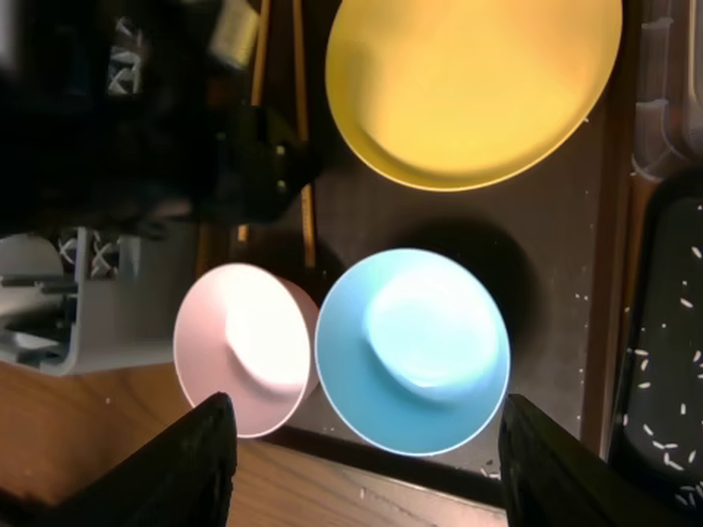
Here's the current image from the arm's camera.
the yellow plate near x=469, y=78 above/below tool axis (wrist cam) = up by 5.1 centimeters
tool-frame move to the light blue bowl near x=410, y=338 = right by 3.2 centimeters, down by 10.9 centimeters, forward by 19.8 centimeters
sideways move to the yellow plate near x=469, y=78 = right by 6.8 centimeters
